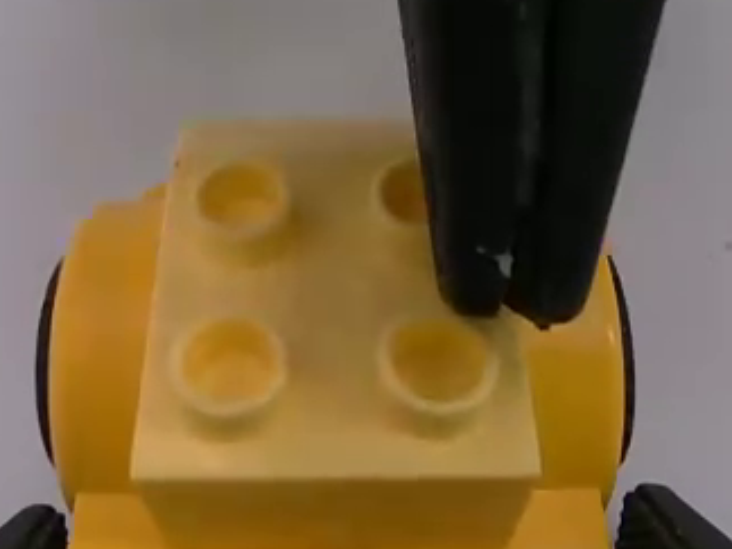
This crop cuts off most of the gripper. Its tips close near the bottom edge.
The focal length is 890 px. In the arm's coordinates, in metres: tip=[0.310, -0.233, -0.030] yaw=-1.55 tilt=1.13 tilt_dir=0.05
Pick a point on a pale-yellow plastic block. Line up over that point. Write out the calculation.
Pale-yellow plastic block: pixel (321, 412)
Spot straight below the gripper: (333, 547)
Gap right in the picture ≈ 0.002 m
Gap up in the picture ≈ 0.000 m
Picture right, in the arm's axes = (cos(yaw), sin(yaw)) = (cos(-1.55), sin(-1.55)) = (0.021, -1.000)
Picture up, in the arm's axes = (-sin(yaw), cos(yaw)) = (1.000, 0.021)
Move = gap right × picture right + gap up × picture up = 0.002 × (0.021, -1.000) + 0.000 × (1.000, 0.021) = (0.000, -0.002) m
New position = tip + move = (0.310, -0.233) + (0.000, -0.002) = (0.310, -0.235) m
Distance to move = √(0.000² + (-0.002)²) = 0.002 m
Already lined up (within 0.02 m)? 0.002 < 0.02, so yes
